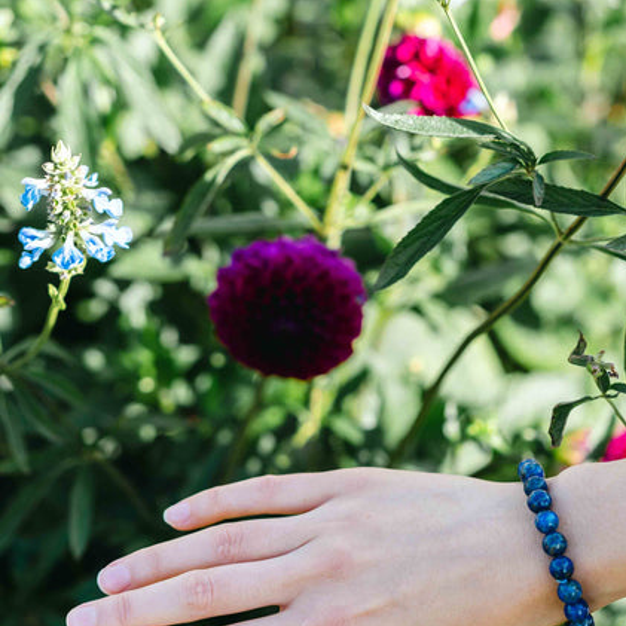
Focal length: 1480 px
Of the pair the dark purple dahlia flower at (289, 307) and the stretch cord bracelet at (556, 550), the one farther out is the dark purple dahlia flower.
Seen from the camera, pixel (351, 492) lies at a depth of 536 millimetres.
The camera is separated from pixel (372, 491) by 532 millimetres.
The z-distance from the camera to pixel (510, 539) is 516 millimetres.
In this image, the depth of pixel (216, 553) is roughly 532 millimetres.
The 3D distance between the stretch cord bracelet at (556, 550) and the dark purple dahlia flower at (289, 307) comes to 166 millimetres.
